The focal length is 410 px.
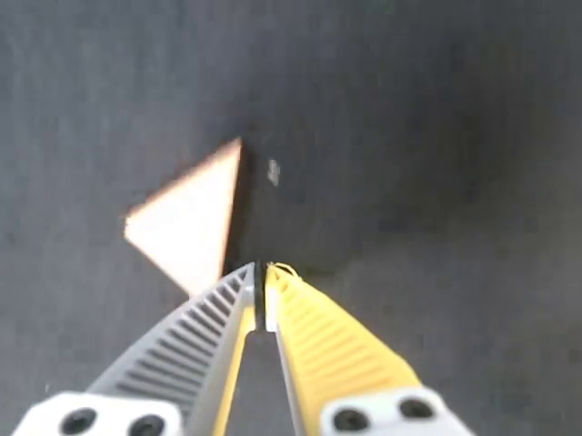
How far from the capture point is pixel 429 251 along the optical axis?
4.81 inches

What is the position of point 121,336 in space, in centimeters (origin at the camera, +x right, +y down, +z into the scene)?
(-5.1, 4.0, 13.4)

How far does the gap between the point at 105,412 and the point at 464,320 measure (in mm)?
113

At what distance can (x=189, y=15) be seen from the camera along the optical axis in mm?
86

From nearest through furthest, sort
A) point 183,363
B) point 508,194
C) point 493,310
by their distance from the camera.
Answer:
point 183,363 → point 508,194 → point 493,310

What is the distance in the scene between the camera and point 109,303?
0.13 metres

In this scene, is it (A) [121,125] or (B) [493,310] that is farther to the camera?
(B) [493,310]

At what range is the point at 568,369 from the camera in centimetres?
15.4

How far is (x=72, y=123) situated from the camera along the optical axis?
0.317 feet

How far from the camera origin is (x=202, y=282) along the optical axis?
0.357 ft

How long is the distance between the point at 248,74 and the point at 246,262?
5.4 centimetres

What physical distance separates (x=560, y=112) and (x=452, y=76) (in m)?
0.03

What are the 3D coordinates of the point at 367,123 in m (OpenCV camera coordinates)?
(0.021, -0.021, 0.100)

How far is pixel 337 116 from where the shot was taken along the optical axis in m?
0.10

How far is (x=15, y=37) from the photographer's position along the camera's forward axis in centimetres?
8.6

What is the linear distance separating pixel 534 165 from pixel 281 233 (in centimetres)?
6.9

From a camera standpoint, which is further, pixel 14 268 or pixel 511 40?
pixel 14 268

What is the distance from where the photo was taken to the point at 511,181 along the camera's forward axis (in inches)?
4.37

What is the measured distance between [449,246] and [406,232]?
0.01 meters

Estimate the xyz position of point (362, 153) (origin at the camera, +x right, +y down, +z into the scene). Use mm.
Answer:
(20, -15, 104)

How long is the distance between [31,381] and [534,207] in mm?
169

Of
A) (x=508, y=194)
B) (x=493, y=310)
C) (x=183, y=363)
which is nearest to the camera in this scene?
(x=183, y=363)
